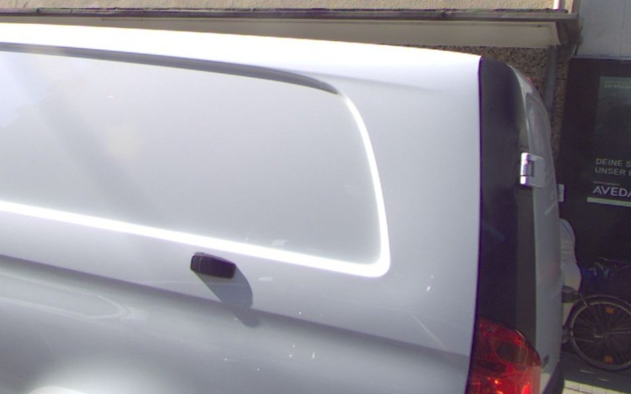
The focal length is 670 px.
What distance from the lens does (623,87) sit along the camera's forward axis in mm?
7025

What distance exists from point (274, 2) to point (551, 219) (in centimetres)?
730

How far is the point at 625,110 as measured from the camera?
276 inches

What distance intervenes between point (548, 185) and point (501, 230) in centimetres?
15

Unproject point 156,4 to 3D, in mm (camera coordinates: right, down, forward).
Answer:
(-2237, -2599, 9059)

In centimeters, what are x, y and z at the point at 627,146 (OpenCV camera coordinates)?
(291, -49, 702)

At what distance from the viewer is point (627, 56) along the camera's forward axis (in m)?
7.03

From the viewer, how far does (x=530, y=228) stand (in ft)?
5.24

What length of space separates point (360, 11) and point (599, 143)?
261 centimetres

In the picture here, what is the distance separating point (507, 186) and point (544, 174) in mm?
85

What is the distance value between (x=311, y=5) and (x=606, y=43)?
125 inches

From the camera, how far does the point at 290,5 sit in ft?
27.3

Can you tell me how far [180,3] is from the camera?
8938 mm

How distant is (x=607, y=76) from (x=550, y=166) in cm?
595

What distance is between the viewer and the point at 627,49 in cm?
703

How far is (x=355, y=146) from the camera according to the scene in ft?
5.31

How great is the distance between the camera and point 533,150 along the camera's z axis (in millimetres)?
1632

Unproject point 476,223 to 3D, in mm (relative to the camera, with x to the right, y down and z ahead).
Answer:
(329, 50, 1515)
